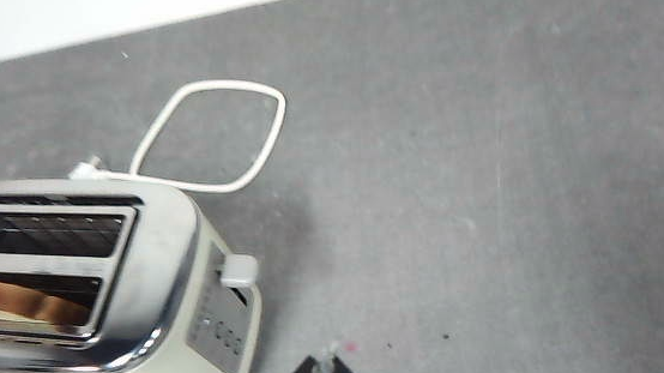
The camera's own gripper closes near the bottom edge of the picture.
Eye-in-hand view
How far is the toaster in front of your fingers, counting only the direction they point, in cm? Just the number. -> 23.0
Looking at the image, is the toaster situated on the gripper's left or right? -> left
